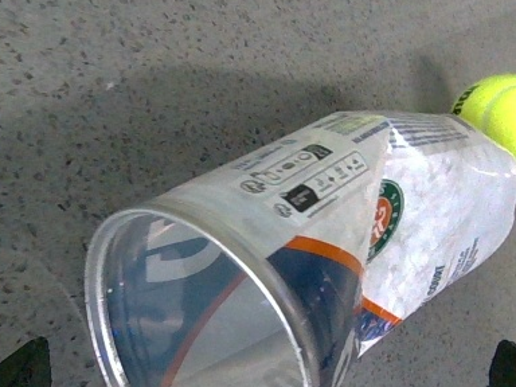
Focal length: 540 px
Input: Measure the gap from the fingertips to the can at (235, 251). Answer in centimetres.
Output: 2.3 centimetres
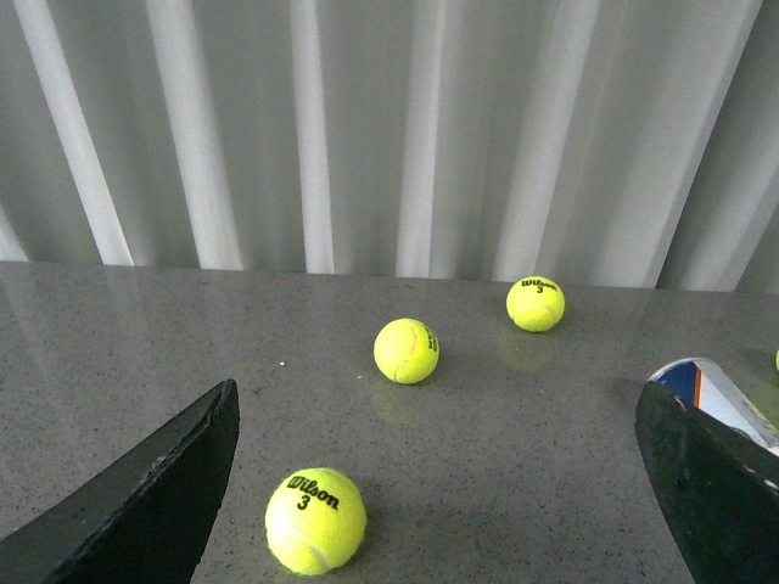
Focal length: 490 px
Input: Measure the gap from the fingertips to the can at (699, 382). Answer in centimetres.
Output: 39.9 centimetres
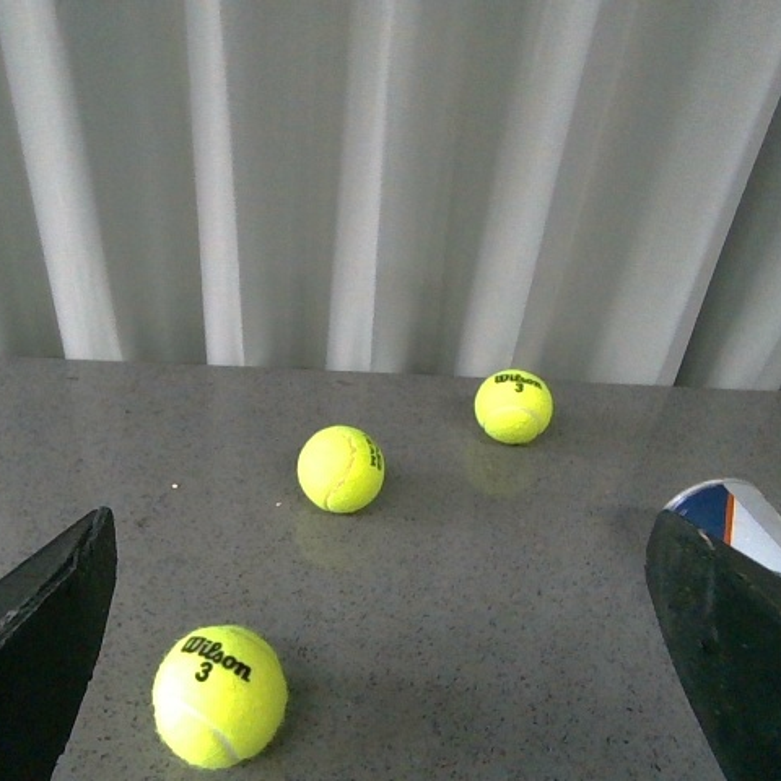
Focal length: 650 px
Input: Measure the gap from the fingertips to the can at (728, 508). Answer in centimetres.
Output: 36.3 centimetres
